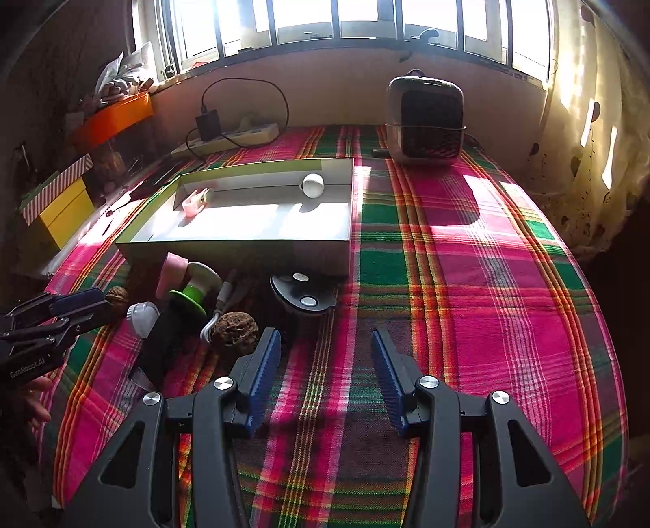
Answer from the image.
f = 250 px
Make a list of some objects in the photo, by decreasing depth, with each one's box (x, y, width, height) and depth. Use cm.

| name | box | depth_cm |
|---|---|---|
| white power strip | [171, 123, 108, 35] | 43.4 |
| small portable heater | [387, 70, 78, 94] | 27.0 |
| pink plastic object | [182, 188, 26, 30] | 26.7 |
| white ball | [300, 173, 25, 26] | 25.7 |
| shallow white box | [116, 158, 237, 118] | 25.5 |
| white charging cable | [200, 270, 36, 74] | 17.0 |
| green and white plastic object | [170, 262, 53, 56] | 16.9 |
| pink plastic object | [156, 253, 33, 47] | 16.2 |
| white bottle cap | [126, 301, 34, 38] | 14.8 |

